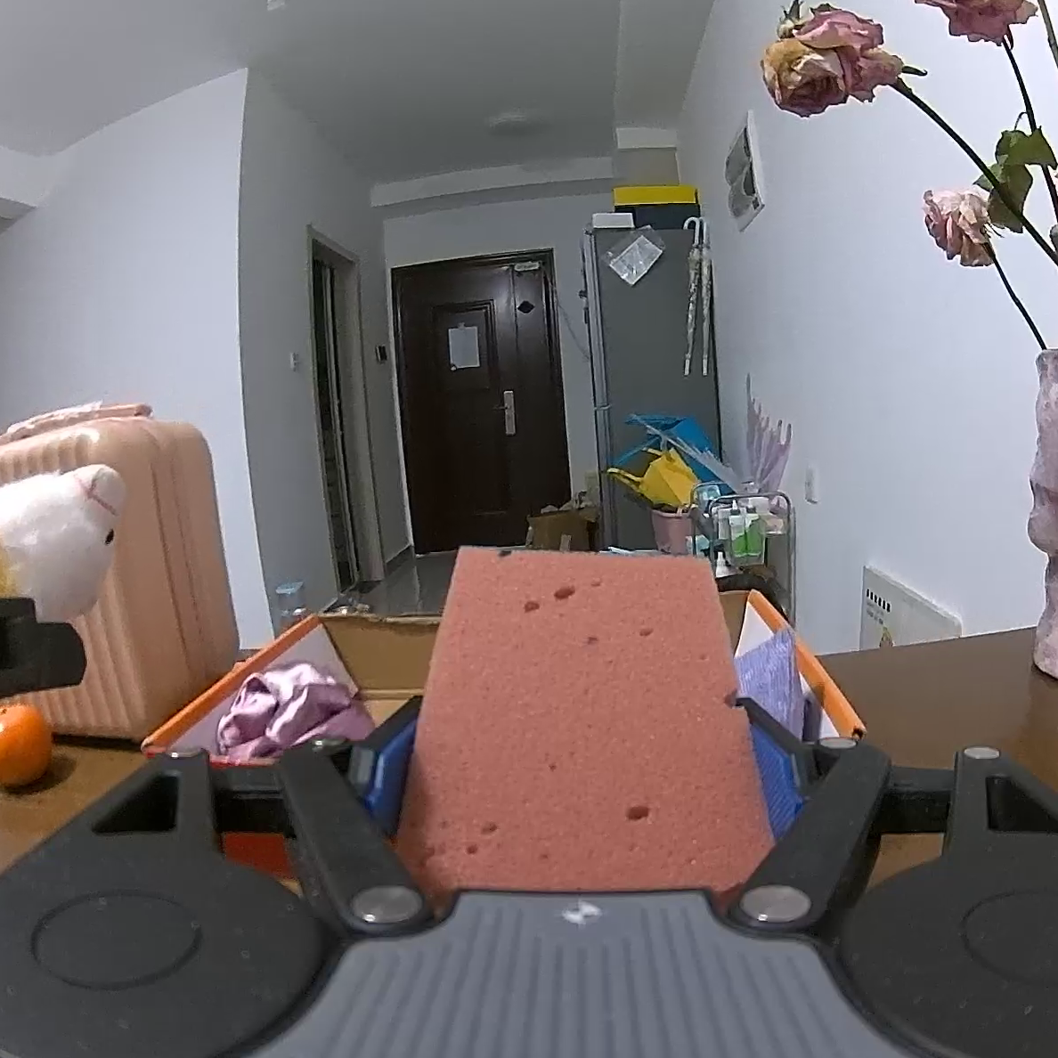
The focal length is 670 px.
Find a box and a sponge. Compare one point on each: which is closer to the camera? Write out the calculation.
Box: at (833, 695), depth ~ 27.9 cm
Sponge: at (591, 712), depth ~ 12.4 cm
Compare the depths: 12.4 < 27.9
Closer: sponge
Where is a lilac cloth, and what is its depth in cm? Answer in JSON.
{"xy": [765, 676], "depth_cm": 28.0}
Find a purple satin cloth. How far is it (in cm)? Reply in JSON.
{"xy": [288, 708], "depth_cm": 27.9}
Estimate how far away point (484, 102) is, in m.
2.946
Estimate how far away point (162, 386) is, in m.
2.352
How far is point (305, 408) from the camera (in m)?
3.076
